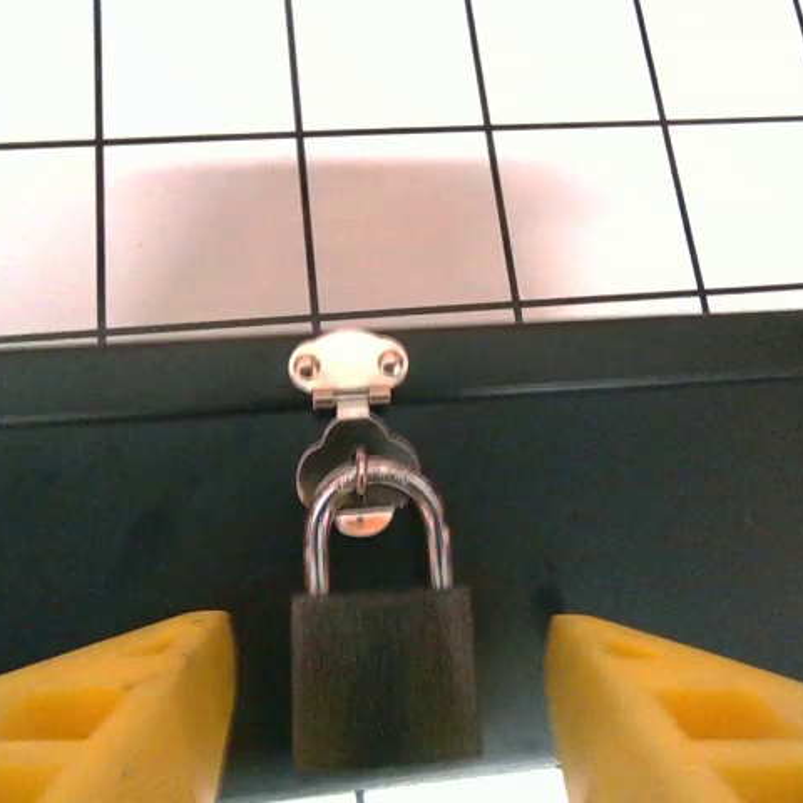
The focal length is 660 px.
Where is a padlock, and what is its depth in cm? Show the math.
Location: (385, 668)
Edge pixels: (368, 458), (388, 765)
Apparent span = sqrt((388 - 368)^2 + (765 - 458)^2) = 308 px
Real span ≈ 4.6 cm
Distance = focal length * real span / apparent span = 660 * 4.6 / 308 = 9.9 cm
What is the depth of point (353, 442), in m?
0.12
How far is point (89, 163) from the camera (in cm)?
32.5
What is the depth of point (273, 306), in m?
0.32
